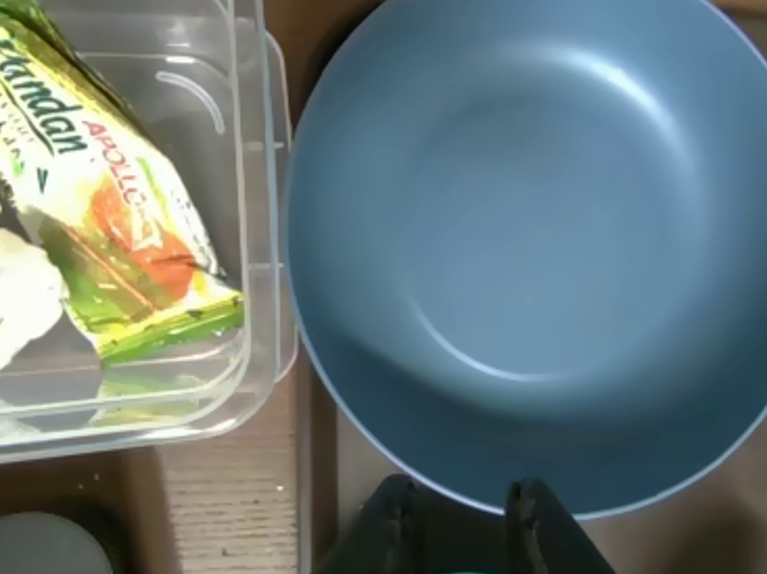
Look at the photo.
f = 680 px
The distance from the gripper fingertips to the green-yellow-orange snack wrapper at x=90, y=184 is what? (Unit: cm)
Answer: 19.5
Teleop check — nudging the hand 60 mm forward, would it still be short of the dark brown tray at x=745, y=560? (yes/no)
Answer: yes
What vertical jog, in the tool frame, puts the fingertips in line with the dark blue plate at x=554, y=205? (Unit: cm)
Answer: down 2.8
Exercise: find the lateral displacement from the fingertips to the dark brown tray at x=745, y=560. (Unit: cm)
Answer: right 12.9
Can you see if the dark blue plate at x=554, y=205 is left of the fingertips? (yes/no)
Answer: no
